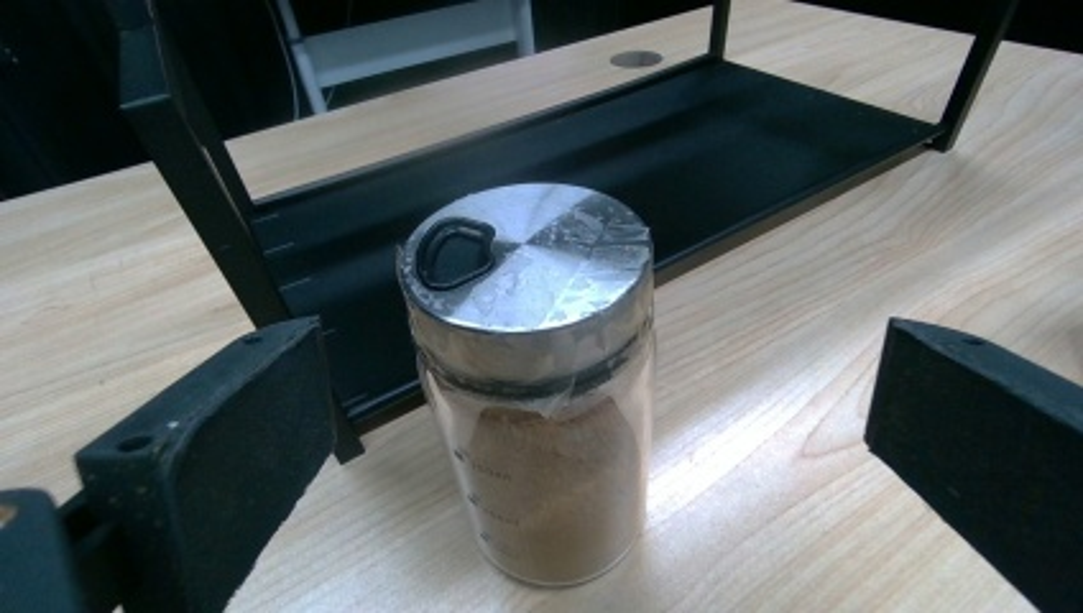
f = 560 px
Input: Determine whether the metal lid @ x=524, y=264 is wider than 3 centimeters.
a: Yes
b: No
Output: a
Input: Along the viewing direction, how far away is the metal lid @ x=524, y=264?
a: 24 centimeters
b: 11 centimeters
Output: b
